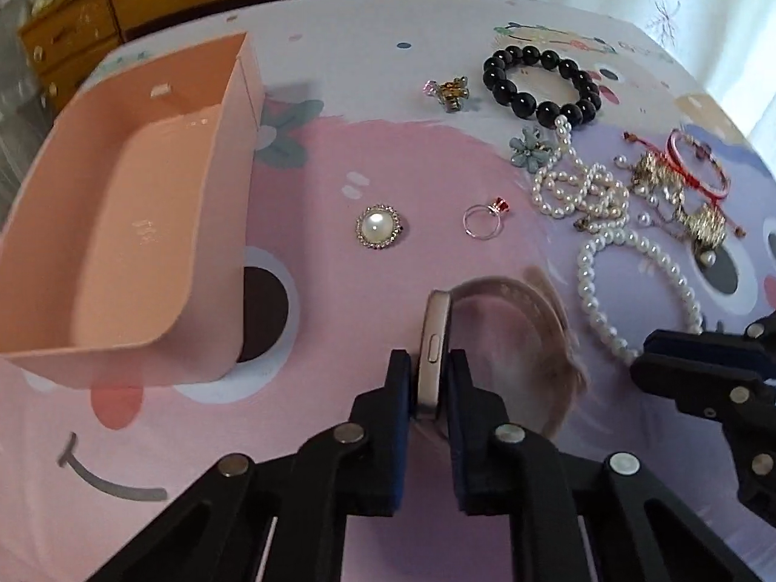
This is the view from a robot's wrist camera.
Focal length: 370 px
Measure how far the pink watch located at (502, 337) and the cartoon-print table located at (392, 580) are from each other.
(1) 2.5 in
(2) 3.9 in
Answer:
(2)
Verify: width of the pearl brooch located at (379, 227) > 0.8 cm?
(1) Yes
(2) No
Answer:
(1)
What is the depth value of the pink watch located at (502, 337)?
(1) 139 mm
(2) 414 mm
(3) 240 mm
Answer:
(1)
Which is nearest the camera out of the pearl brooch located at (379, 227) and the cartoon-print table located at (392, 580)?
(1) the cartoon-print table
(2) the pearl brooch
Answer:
(1)
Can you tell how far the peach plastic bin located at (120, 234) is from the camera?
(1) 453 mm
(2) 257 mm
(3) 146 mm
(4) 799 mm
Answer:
(3)
